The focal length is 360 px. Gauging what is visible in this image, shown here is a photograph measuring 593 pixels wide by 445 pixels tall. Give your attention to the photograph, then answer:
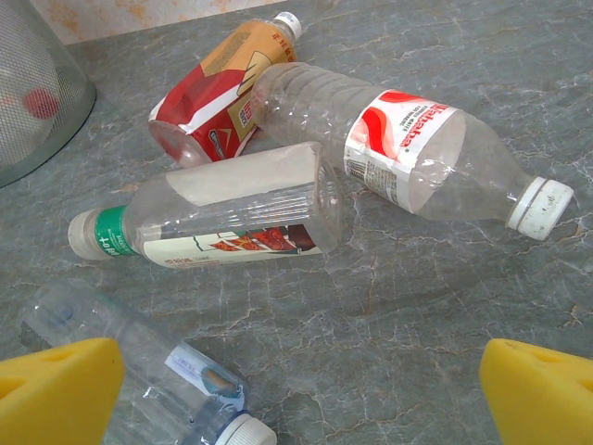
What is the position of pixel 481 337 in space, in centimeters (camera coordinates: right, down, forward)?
(9.8, 6.4, 19.5)

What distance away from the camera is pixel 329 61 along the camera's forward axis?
1.221 feet

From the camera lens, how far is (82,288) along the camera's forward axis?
24.1cm

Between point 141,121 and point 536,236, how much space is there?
39.5 cm

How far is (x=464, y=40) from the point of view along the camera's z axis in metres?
0.333

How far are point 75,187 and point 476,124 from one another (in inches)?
14.85

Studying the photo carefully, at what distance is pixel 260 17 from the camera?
47.1 centimetres

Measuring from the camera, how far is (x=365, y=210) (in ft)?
0.854

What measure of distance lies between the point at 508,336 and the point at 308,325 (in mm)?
112

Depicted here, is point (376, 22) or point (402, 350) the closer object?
point (402, 350)

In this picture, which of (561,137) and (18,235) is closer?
(561,137)

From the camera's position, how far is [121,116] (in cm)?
42.9

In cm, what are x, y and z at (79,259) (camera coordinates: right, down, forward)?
(-19.5, 3.5, 31.6)

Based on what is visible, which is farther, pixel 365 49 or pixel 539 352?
pixel 365 49

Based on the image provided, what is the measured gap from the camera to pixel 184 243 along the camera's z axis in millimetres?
227

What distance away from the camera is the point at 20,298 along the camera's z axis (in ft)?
1.013

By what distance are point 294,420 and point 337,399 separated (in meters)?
0.027

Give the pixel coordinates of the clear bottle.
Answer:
(408, 153)
